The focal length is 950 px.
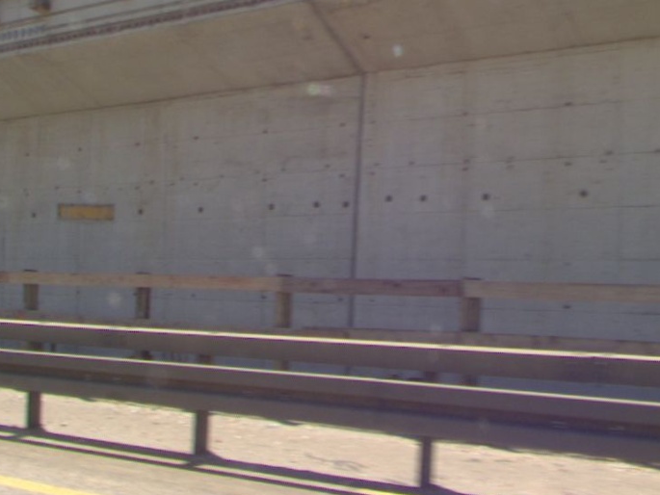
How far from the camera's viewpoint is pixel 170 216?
1291 centimetres

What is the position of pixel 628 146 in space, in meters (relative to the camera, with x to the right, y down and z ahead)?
(2.94, -0.95, 9.09)

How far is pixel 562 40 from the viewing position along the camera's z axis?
936 centimetres

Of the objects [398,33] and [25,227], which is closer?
[398,33]

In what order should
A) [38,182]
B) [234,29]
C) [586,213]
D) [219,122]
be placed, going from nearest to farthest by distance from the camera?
[586,213], [234,29], [219,122], [38,182]

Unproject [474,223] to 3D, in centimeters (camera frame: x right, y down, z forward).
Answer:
(157, -25, 1009)

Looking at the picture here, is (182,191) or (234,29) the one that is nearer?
(234,29)

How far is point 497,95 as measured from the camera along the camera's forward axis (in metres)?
9.95

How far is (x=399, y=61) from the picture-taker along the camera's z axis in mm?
10551

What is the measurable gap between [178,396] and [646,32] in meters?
5.48

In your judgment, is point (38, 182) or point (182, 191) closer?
point (182, 191)

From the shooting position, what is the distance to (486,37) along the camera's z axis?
9.68m

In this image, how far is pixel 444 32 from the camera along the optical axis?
32.3ft

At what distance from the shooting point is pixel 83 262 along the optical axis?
548 inches

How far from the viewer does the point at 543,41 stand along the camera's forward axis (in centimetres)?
947

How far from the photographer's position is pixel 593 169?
366 inches

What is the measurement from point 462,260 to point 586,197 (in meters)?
1.53

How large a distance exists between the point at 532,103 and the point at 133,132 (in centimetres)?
606

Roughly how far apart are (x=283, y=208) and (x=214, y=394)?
5.09m

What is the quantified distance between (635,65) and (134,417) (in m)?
5.76

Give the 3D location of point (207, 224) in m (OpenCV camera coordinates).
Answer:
(-1.57, -0.29, 12.46)

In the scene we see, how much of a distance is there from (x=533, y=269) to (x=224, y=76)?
15.4 feet

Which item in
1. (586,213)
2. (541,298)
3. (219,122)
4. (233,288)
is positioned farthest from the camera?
(219,122)
